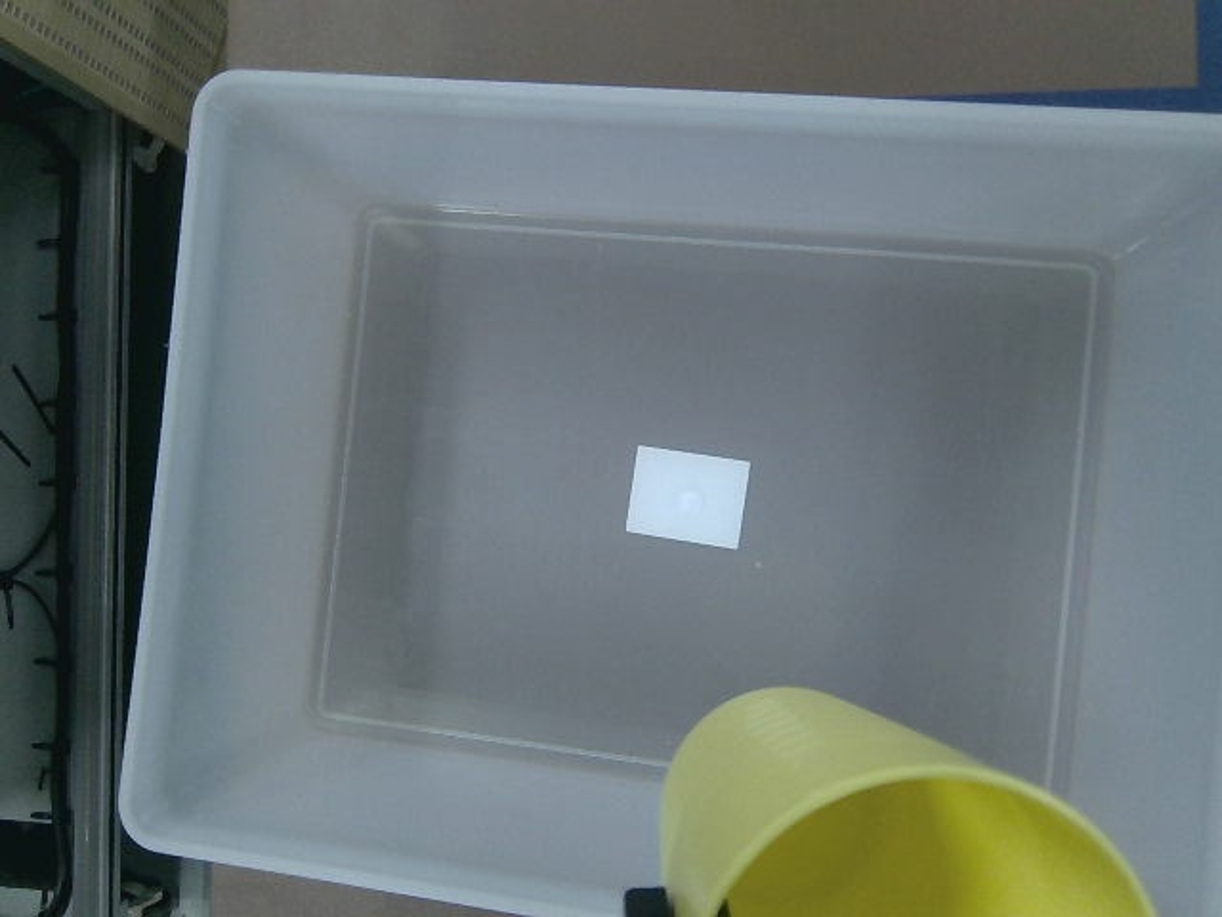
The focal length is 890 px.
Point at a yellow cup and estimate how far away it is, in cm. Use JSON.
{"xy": [808, 807], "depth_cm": 16.1}
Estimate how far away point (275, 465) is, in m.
0.334
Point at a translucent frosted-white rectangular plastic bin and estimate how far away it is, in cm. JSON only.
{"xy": [422, 669], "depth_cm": 36.6}
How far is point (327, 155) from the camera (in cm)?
32.3
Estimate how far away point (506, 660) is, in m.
0.362
